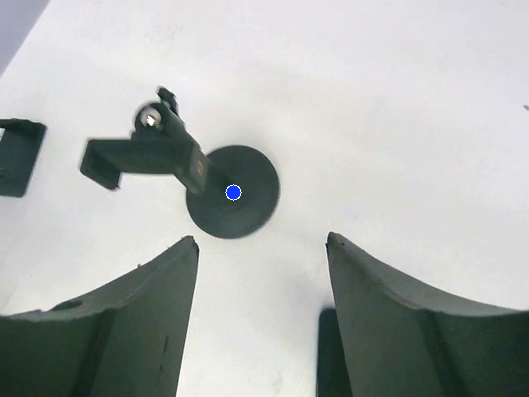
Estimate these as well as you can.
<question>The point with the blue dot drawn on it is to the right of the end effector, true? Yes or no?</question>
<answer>no</answer>
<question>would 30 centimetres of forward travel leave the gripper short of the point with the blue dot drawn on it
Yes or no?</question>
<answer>no</answer>
